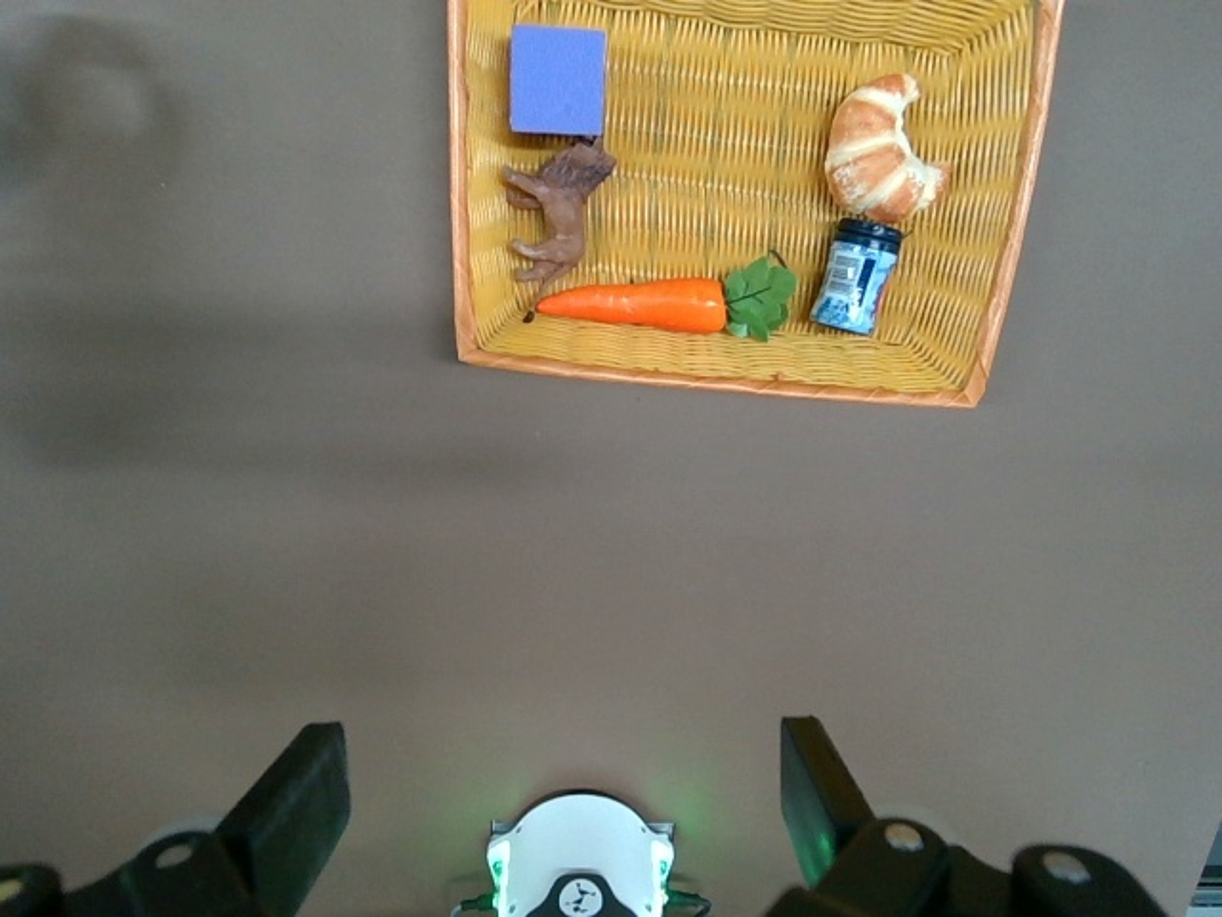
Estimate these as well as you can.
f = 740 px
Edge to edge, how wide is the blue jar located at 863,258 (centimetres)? Something like 4.3 centimeters.
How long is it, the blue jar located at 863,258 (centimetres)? It's about 7.9 centimeters long.
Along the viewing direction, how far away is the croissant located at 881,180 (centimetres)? It's about 51.4 centimeters away.
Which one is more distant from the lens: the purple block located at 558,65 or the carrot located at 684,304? The carrot lies farther out.
